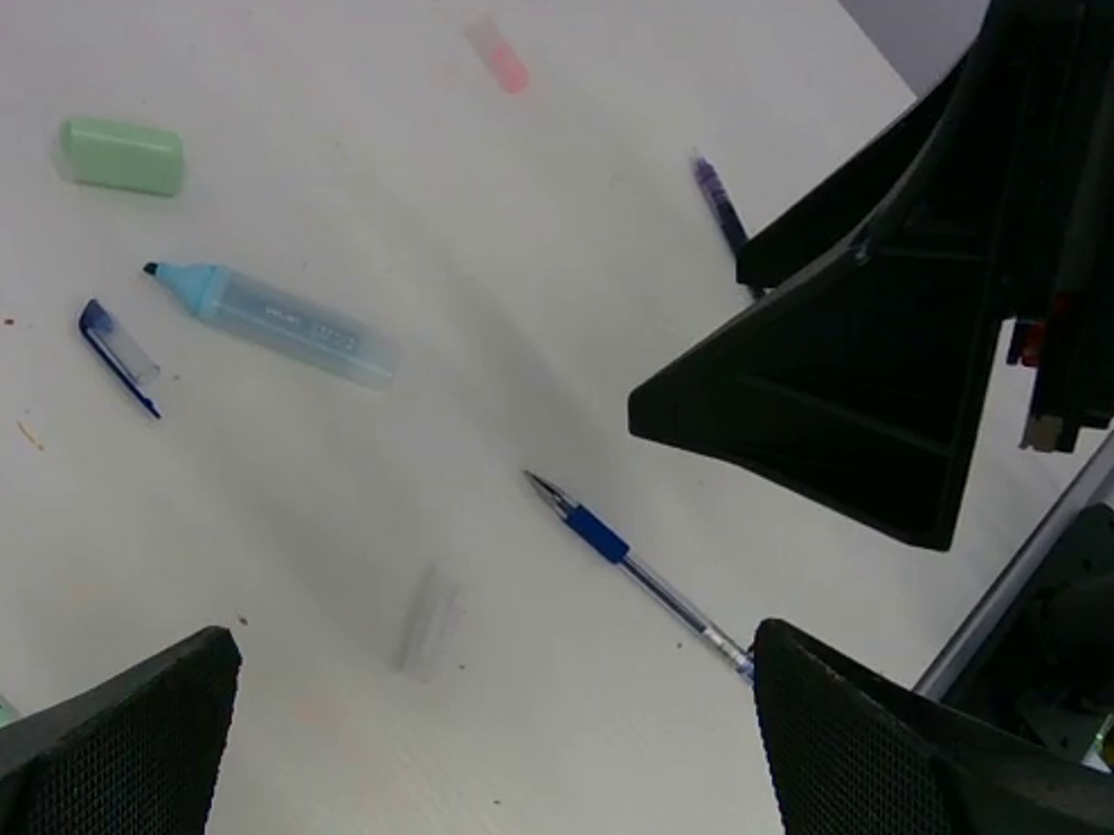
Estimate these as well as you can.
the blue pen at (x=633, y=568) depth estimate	376 mm
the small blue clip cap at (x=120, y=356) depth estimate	325 mm
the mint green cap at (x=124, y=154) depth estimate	335 mm
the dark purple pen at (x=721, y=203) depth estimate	467 mm
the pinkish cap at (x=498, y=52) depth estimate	450 mm
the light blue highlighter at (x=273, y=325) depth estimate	342 mm
